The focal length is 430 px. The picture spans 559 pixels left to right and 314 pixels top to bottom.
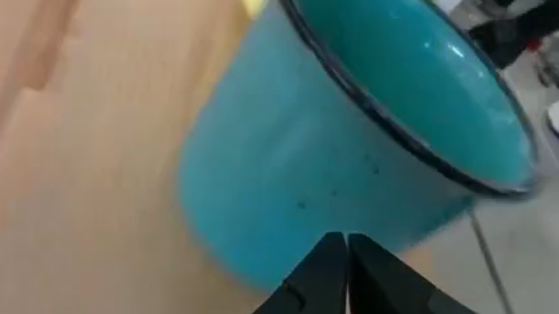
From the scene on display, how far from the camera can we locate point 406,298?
67 mm

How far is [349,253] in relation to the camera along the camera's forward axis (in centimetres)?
9.2

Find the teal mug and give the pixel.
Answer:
[305,219]

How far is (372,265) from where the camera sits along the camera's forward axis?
0.082 metres

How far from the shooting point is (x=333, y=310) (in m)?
0.064

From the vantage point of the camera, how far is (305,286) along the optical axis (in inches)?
2.87

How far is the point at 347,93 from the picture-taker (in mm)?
129

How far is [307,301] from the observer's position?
6.8 centimetres
